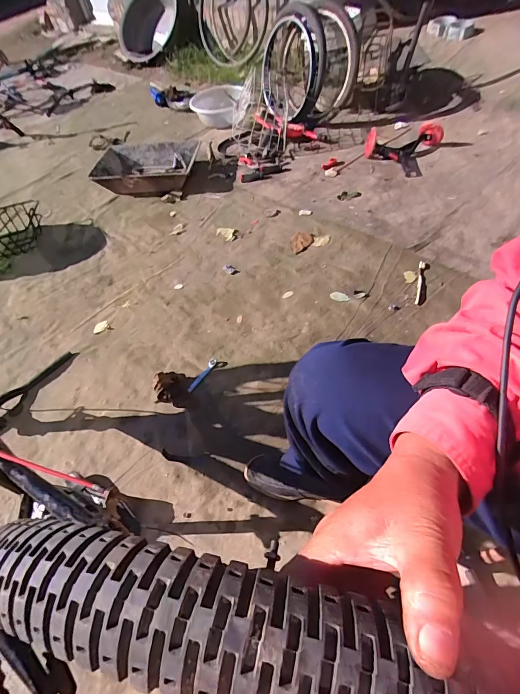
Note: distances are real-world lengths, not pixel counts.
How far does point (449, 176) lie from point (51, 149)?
2.066 meters

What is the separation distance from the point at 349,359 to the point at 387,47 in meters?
1.604

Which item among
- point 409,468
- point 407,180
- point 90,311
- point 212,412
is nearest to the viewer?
point 409,468

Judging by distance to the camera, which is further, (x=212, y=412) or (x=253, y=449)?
(x=212, y=412)

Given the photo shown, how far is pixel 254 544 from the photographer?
734 mm

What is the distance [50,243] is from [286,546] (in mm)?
1478

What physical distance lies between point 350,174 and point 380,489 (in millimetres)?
1527

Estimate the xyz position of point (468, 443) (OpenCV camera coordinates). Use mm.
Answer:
(139, 64, 239)

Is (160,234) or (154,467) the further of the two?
(160,234)

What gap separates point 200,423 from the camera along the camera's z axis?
3.008 ft

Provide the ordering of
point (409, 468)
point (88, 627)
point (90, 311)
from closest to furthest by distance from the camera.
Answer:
point (88, 627) < point (409, 468) < point (90, 311)

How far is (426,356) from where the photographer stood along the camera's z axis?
31.8 cm

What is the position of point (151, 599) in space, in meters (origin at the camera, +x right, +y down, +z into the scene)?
(-0.048, 0.111, 0.158)

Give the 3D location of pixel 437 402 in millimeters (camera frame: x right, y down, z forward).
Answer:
(131, 41, 266)

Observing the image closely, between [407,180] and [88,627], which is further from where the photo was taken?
[407,180]

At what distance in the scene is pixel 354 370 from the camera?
0.378 m

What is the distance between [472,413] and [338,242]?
1071 millimetres

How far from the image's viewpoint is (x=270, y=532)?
74.1cm

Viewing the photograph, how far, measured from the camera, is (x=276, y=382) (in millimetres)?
973

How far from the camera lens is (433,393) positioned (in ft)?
0.903

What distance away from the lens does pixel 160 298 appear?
126.0 centimetres

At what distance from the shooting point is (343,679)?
0.462ft

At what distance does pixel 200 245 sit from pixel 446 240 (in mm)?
867
